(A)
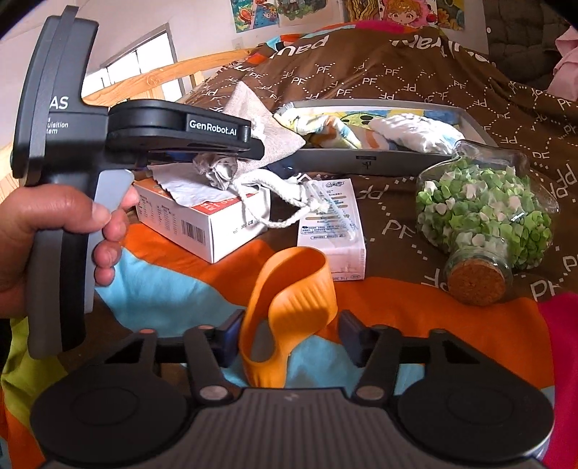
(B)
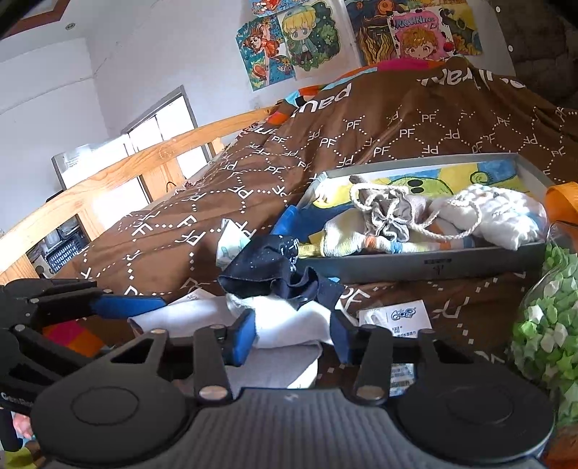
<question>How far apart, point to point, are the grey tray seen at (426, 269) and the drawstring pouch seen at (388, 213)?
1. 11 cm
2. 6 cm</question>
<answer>2. 6 cm</answer>
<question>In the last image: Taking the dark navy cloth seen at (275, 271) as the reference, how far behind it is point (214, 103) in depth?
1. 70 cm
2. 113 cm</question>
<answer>2. 113 cm</answer>
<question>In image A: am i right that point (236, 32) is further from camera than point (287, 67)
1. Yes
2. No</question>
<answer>1. Yes</answer>
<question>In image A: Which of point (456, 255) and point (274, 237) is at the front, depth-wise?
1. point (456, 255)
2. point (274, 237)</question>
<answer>1. point (456, 255)</answer>
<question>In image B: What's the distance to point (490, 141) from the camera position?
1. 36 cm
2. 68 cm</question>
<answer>1. 36 cm</answer>
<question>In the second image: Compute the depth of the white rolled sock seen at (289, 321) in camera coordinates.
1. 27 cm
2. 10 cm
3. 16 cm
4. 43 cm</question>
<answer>3. 16 cm</answer>
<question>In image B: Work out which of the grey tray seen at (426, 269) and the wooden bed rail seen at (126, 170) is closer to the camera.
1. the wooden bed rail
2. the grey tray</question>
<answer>2. the grey tray</answer>
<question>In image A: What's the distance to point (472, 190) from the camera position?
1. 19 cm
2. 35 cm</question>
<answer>1. 19 cm</answer>
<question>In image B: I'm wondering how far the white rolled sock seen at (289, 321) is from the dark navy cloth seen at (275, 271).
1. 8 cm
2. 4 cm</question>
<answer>2. 4 cm</answer>
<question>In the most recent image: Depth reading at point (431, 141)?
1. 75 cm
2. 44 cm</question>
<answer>2. 44 cm</answer>
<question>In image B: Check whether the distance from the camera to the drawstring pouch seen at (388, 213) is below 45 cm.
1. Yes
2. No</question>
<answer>1. Yes</answer>
